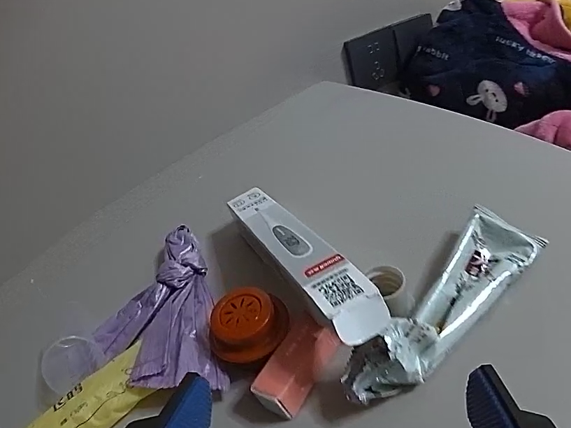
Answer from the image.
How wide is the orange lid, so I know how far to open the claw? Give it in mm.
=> 42 millimeters
